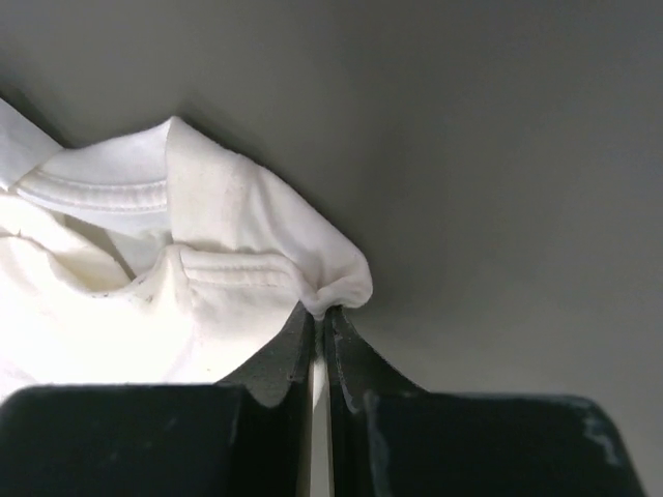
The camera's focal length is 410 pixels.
- How far does the camera sit from point x=574, y=299? Tell me briefly.
- 12.2 centimeters.
- Which has the larger distance to the camera, point x=552, y=254 or point x=435, y=358? Answer in a sentence.
- That's point x=435, y=358.
- Is point x=264, y=236 less than 30 centimeters from the camera? Answer yes or no.
- yes
- Camera-to-point x=349, y=194 range? Answer in a sentence.
- It's about 13.3 centimeters away.
- Determine the distance from point x=349, y=194 to point x=314, y=200. Tell me briefly.
- Roughly 1.3 centimeters.
- please estimate depth for point x=314, y=200
Tell me briefly.
- Approximately 13.9 centimeters.
- What's the distance to point x=215, y=149 from the camera position? Tell me briefly.
- Maybe 13.8 centimeters.
